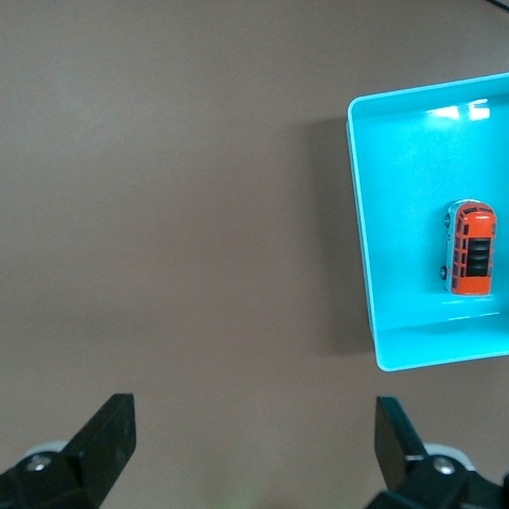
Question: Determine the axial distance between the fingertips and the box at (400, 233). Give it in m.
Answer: 0.408 meters.

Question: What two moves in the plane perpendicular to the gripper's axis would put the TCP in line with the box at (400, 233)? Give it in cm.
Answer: 17.3 centimeters to the right; 4.4 centimeters up.

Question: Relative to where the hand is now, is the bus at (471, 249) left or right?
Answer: Right.

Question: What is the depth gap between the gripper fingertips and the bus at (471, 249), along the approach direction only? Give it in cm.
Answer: 35.2 centimeters.

